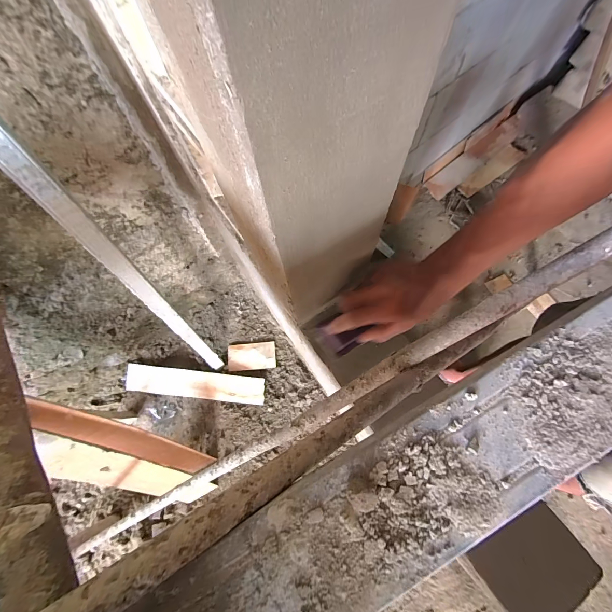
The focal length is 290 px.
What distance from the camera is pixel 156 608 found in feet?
0.535

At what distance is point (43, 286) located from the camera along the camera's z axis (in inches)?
25.82

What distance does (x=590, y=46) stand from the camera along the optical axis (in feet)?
3.729

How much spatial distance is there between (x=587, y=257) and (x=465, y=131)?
4.380 ft

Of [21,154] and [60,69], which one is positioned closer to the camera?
[21,154]

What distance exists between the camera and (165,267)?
0.848 m

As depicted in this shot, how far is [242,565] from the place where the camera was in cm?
17.0

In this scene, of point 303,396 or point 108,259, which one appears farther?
point 303,396

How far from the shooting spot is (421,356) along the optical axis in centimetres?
30.8

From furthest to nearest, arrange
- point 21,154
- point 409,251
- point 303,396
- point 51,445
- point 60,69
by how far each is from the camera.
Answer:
point 409,251 → point 303,396 → point 51,445 → point 60,69 → point 21,154

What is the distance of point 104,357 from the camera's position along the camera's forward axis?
971 millimetres

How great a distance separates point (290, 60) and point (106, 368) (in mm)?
1196

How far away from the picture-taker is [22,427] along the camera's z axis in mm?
186

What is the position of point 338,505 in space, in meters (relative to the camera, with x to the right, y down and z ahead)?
(0.020, 0.121, 0.178)

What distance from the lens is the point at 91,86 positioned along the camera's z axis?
452mm

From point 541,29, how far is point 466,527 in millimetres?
1566

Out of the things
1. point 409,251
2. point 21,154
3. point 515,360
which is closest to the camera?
point 515,360

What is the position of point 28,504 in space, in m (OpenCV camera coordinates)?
(-0.152, 0.109, 0.160)

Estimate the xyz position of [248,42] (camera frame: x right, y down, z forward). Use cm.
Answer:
(-2.1, -9.4, 10.4)

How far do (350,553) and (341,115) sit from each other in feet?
0.812

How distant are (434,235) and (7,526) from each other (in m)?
1.404

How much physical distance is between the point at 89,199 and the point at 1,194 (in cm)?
12.7

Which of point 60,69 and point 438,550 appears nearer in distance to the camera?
point 438,550
